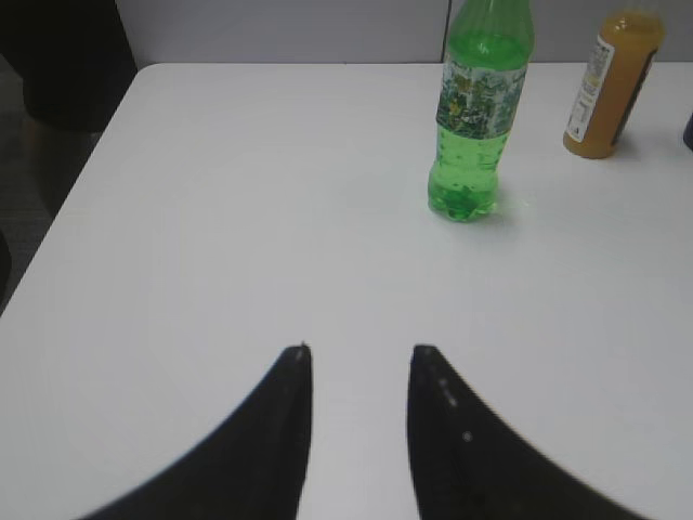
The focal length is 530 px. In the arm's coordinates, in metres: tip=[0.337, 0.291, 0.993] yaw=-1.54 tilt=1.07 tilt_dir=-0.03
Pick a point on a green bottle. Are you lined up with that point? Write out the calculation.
Green bottle: pixel (492, 31)
Going straight down, the gripper lands: below the picture
Error right in the picture: about 0.104 m
Error up in the picture: about 0.304 m
Picture right, in the arm's axes = (cos(yaw), sin(yaw)) = (cos(-1.54), sin(-1.54)) = (0.031, -1.000)
Picture up, in the arm's axes = (-sin(yaw), cos(yaw)) = (1.000, 0.031)
Move = error right * picture right + error up * picture up = 0.104 * (0.031, -1.000) + 0.304 * (1.000, 0.031) = (0.307, -0.095) m
Goal = tip + move = (0.337, 0.291) + (0.307, -0.095) = (0.644, 0.196) m
Distance to move = sqrt(0.307^2 + (-0.095)^2) = 0.321 m
Lined up (within 0.02 m)? 0.321 >= 0.02, so no
